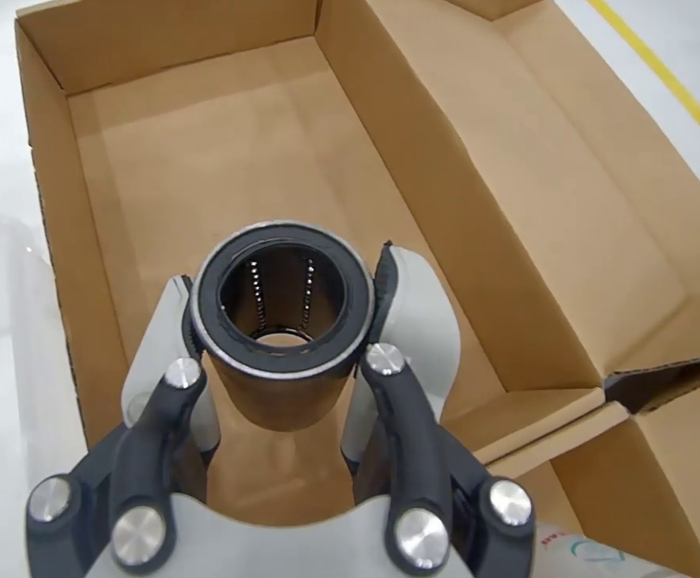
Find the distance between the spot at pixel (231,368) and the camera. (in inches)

3.8 in

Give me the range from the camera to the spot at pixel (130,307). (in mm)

210 mm

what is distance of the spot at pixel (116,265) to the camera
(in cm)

21.6 cm

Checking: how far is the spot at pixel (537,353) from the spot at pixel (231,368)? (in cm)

16.8 cm

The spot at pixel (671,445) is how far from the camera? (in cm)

17.9 cm

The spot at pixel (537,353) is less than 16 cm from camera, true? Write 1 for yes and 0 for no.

0

